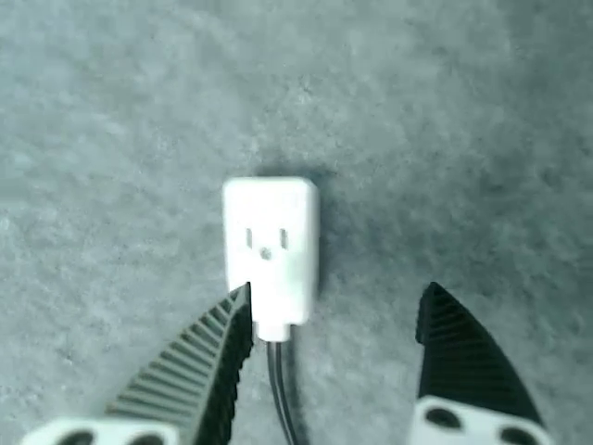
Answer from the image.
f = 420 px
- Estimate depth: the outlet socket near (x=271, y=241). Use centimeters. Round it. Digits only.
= 14
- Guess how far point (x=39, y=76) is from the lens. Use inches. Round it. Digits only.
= 6
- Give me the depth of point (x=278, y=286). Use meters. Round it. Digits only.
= 0.14
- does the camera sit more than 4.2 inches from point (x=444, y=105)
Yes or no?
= Yes
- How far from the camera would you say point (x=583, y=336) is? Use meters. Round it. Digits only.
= 0.14
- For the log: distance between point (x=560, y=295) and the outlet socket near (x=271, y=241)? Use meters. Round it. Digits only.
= 0.10
